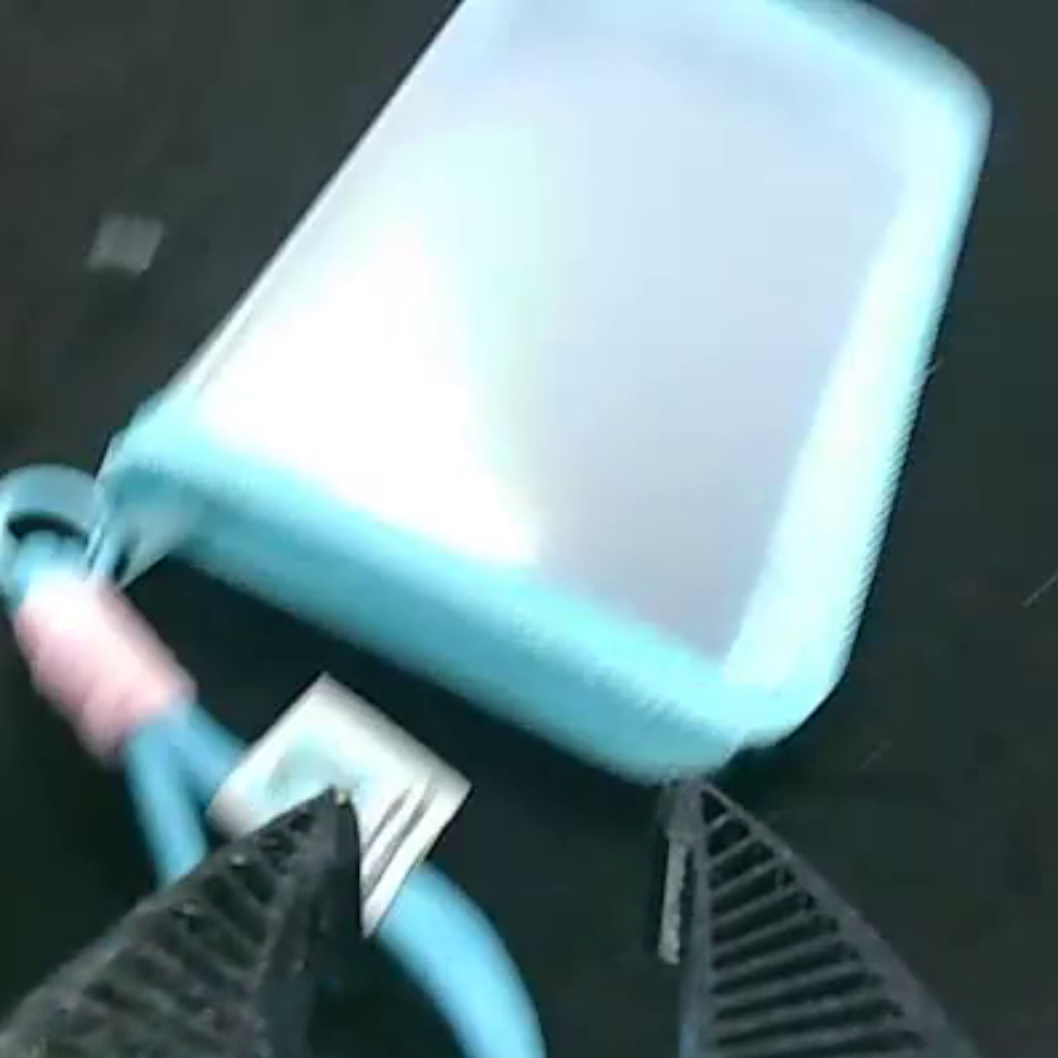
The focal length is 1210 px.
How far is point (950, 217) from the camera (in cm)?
28.3
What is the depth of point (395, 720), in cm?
21.1
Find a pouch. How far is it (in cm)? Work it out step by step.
Pixel: (574, 454)
Endpoints: (301, 219), (905, 451)
Apparent size = √((905 - 301)² + (451 - 219)²) = 647 px
Real size ≈ 13.3 cm
Depth = focal length · real size / apparent size = 1210 · 13.3 / 647 = 24.9 cm
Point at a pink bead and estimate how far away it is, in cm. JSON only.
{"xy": [89, 662], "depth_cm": 19.7}
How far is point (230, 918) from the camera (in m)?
0.108
